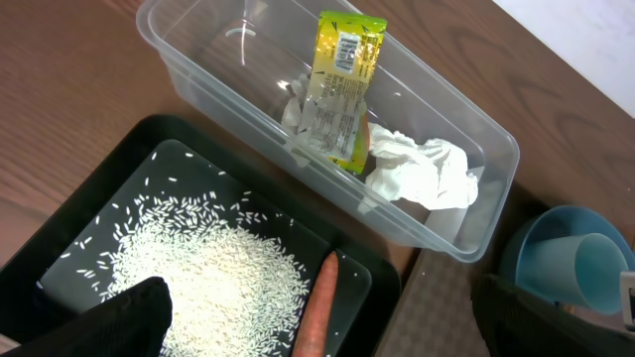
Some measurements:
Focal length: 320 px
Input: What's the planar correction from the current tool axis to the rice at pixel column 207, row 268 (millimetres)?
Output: It's 98 millimetres left and 123 millimetres down in the gripper's frame.
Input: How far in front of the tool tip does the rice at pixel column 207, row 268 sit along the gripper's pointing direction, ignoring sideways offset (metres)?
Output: 0.149 metres more.
